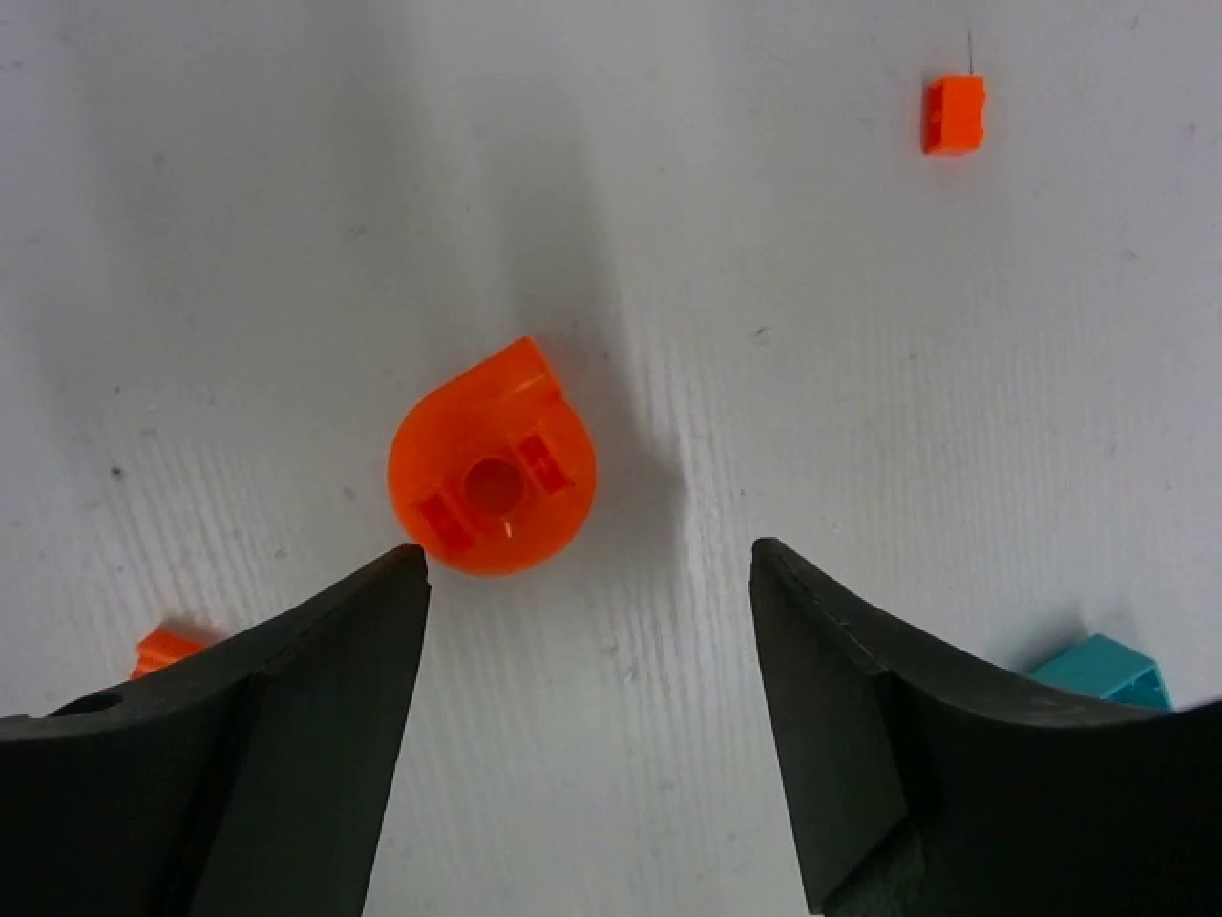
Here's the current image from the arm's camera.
**Question:** With a single light equally far from each, which of the tiny orange plastic brick near (951, 96) or the orange round lego near (489, 476) would shade a bigger patch of the surface behind it?
Options: the tiny orange plastic brick | the orange round lego
**Answer:** the orange round lego

**Question:** Which side of the tiny orange plastic brick near (951, 96), right or left, should a spoon go if it must sit between the tiny orange plastic brick near (951, 96) and the orange round lego near (489, 476) in the picture?
Options: right | left
**Answer:** left

**Question:** If you cut out the tiny orange plastic brick near (951, 96) and the orange round lego near (489, 476) and pasted them in a row reversing their left-to-right order, which would be leftmost, the orange round lego near (489, 476) or the tiny orange plastic brick near (951, 96)?
Options: the tiny orange plastic brick | the orange round lego
**Answer:** the tiny orange plastic brick

